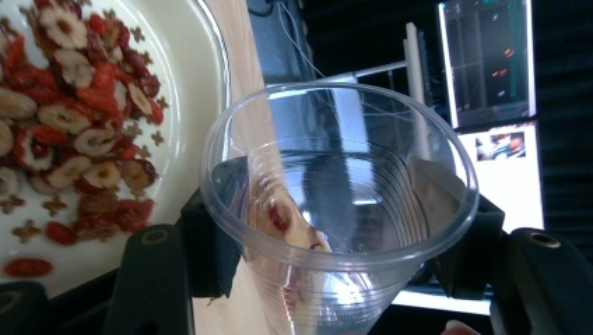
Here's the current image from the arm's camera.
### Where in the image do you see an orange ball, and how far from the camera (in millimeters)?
I can't see the orange ball here.

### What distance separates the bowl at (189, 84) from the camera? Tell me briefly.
It's roughly 158 millimetres from the lens.

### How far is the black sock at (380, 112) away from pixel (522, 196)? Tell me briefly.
I don't see a black sock.

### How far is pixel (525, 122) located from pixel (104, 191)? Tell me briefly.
roughly 2003 millimetres

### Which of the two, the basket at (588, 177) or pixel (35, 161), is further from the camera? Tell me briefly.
I'd need a view that shows the basket, and this one doesn't.

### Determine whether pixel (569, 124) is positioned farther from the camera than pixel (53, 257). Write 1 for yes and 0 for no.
1

